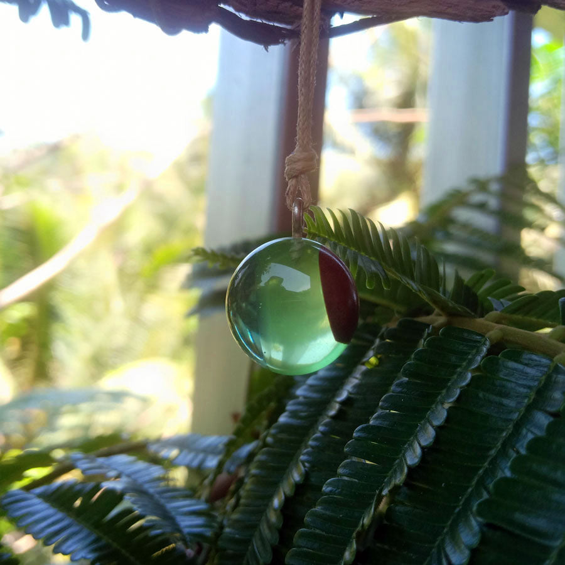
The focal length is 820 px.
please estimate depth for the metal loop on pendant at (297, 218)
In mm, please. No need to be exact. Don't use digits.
One hundred sixty-one millimetres
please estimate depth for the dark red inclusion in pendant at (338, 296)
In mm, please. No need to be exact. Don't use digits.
One hundred forty-eight millimetres
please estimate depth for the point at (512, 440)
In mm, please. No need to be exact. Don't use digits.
One hundred thirty-five millimetres
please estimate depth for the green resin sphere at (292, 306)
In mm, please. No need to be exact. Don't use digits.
One hundred forty-seven millimetres
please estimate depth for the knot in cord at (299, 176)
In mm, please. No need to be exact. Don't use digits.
One hundred fifty-nine millimetres
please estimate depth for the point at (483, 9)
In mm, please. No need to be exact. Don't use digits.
One hundred sixty-two millimetres
